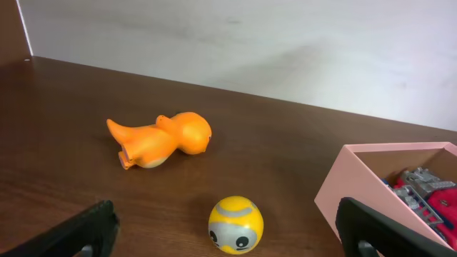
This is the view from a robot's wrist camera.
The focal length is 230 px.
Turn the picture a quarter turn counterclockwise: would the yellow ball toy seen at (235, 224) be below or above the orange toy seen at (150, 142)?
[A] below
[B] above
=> B
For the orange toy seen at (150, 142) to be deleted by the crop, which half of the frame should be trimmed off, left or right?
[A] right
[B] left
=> B
